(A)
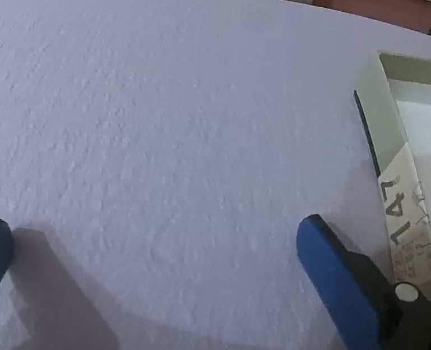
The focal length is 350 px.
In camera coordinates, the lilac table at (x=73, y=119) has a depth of 13.4cm.
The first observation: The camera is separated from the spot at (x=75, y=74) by 14.5cm.
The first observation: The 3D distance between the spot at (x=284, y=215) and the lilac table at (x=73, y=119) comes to 9.4cm.
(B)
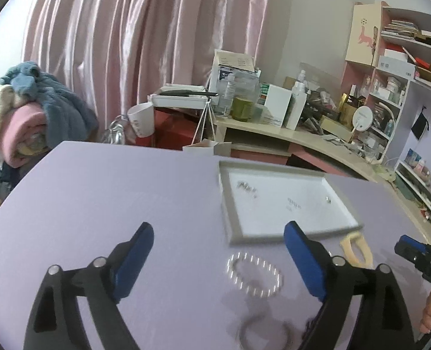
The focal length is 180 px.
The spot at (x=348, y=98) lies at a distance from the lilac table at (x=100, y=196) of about 143.9cm.
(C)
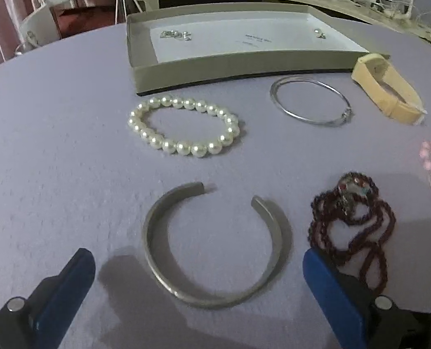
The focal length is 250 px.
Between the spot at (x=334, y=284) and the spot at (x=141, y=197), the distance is 10.9cm.
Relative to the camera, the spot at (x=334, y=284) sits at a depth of 8.0cm.
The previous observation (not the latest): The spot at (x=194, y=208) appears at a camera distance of 29.8cm.
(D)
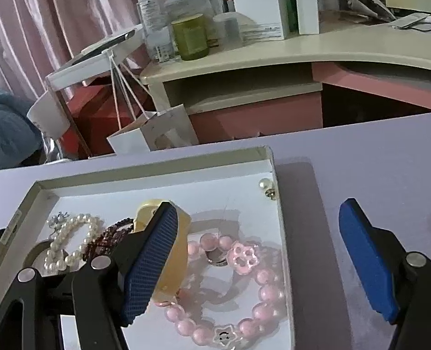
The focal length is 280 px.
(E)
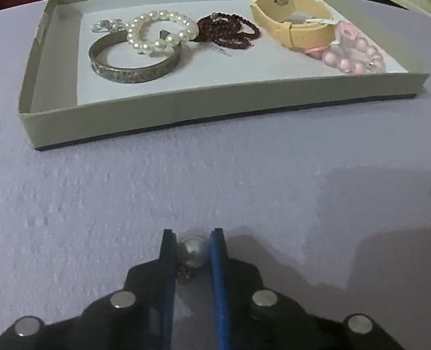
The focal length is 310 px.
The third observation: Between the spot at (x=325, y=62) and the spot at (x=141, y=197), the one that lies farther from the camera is the spot at (x=325, y=62).
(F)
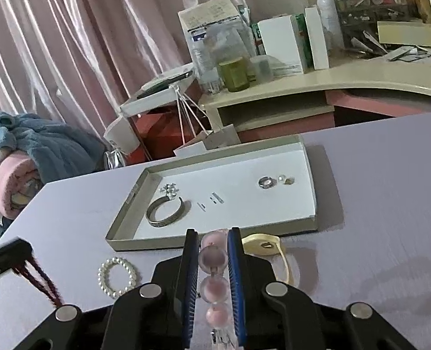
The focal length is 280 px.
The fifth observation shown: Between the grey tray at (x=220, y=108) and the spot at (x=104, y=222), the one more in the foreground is the spot at (x=104, y=222).
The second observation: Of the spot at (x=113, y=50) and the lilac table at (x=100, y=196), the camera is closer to the lilac table at (x=100, y=196).
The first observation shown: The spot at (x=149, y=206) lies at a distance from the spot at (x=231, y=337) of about 5.5cm.
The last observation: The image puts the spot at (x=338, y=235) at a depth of 28.8cm.
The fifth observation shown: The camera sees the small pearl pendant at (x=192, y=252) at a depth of 12.5cm.
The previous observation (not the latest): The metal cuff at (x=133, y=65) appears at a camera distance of 20.9cm.
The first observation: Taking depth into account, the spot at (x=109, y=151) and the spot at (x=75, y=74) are 4.6cm apart.
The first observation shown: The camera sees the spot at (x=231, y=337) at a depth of 10.5cm.
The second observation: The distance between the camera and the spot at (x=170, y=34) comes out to 75.4cm.
